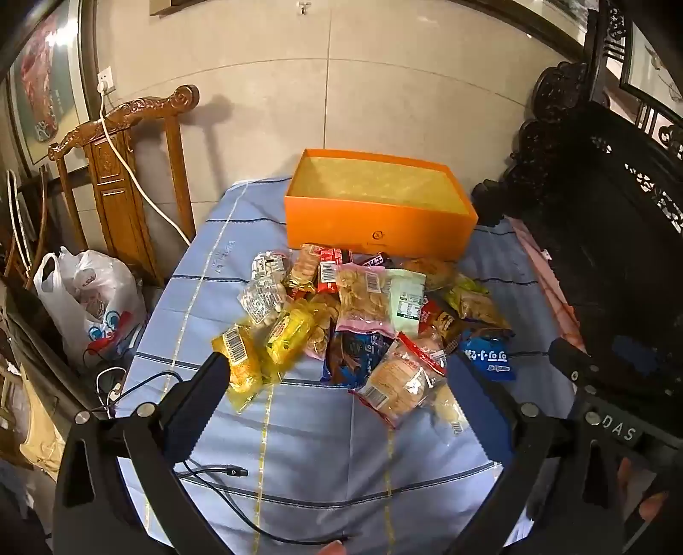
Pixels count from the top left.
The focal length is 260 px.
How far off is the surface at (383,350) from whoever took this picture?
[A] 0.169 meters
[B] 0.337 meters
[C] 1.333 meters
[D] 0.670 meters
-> B
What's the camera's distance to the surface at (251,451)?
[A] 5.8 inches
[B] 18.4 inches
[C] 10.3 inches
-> C
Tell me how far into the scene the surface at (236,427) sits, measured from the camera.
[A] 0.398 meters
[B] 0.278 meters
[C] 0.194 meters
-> B
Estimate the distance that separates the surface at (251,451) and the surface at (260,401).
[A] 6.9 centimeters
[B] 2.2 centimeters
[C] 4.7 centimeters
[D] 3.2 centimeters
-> A
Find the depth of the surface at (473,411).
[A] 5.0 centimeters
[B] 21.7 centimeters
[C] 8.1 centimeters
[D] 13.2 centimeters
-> C
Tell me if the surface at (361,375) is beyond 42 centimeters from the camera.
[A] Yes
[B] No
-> B
